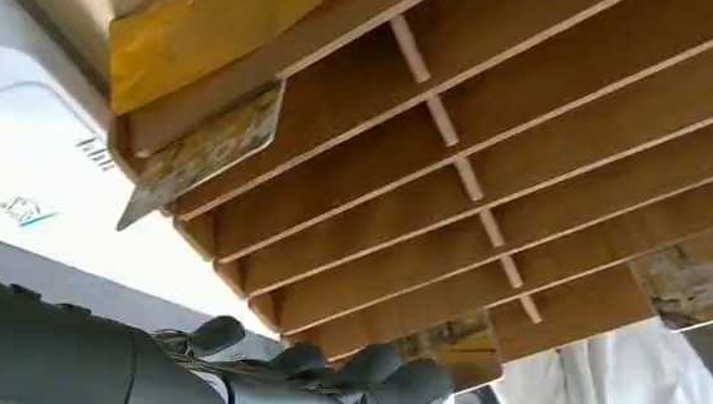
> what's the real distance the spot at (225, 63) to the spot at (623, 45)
about 12.0 centimeters
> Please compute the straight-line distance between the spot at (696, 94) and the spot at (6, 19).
about 21.9 centimeters
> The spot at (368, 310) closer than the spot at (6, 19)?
nope
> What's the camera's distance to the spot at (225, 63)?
about 16.6 centimeters
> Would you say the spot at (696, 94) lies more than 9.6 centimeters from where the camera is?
yep
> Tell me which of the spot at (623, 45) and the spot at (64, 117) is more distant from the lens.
the spot at (64, 117)
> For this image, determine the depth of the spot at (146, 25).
about 18.7 centimeters
